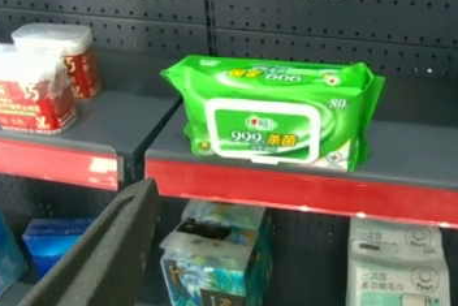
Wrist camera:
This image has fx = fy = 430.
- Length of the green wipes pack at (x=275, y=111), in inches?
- 7.4 in
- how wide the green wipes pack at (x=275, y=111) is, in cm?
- 10.4 cm
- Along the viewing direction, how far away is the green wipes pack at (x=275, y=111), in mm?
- 412 mm
